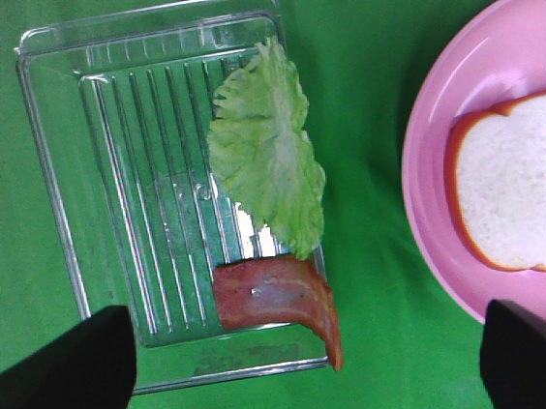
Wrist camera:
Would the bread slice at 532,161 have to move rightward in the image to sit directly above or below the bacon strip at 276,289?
No
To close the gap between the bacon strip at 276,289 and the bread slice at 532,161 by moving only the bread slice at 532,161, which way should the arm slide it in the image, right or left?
Left
